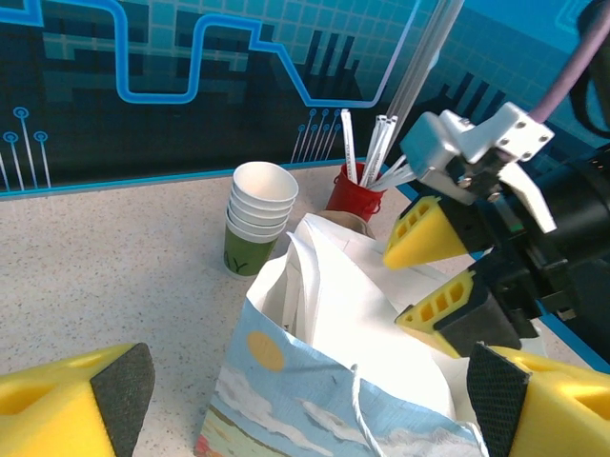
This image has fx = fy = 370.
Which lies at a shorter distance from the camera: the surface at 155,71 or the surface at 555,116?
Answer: The surface at 155,71.
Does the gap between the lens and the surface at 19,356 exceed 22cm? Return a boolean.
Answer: True
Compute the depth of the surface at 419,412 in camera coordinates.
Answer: 19.7cm.
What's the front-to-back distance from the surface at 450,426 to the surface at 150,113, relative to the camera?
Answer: 43.7cm.
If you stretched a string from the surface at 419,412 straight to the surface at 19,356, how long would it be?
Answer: 43.6cm.
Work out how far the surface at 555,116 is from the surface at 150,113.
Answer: 75.3cm.
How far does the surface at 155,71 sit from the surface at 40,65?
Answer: 15.5cm.
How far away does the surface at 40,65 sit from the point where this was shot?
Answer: 50.8cm.
